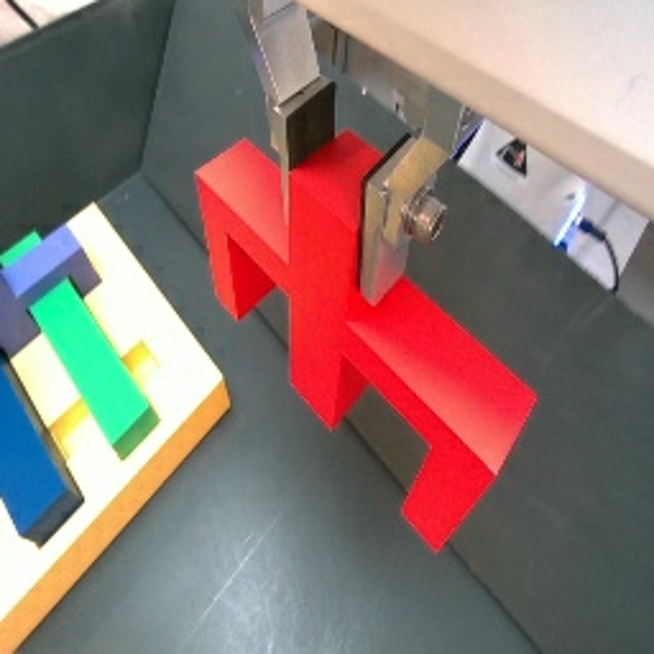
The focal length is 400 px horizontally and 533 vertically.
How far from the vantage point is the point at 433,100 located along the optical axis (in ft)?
0.33

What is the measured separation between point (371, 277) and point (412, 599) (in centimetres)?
29.7

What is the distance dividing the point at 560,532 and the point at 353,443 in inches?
7.26

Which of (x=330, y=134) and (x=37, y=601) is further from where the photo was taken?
(x=37, y=601)

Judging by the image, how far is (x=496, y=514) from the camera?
0.34m

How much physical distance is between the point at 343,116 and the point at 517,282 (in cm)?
19.5

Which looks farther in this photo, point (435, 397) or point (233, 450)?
point (233, 450)

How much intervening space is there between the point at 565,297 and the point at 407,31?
0.933ft

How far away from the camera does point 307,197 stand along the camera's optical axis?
5.28 inches

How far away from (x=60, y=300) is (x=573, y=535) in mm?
461

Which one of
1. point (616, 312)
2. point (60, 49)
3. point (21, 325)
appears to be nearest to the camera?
point (616, 312)

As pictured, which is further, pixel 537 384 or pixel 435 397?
pixel 537 384

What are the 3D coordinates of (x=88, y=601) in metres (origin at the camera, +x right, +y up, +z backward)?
(-0.197, -0.176, -0.336)

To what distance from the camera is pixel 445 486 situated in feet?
0.49

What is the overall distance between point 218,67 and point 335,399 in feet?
1.25

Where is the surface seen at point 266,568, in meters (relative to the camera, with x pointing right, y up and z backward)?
(-0.047, -0.162, -0.353)

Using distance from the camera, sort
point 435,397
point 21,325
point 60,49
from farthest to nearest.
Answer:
point 60,49
point 21,325
point 435,397

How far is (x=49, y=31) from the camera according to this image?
1.373ft

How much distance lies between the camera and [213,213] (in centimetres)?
19.0

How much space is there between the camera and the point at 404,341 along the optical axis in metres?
0.14

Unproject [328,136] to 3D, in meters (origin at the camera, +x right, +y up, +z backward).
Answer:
(0.003, 0.051, -0.143)

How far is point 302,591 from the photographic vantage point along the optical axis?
0.35m

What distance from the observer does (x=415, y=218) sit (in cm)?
11.2
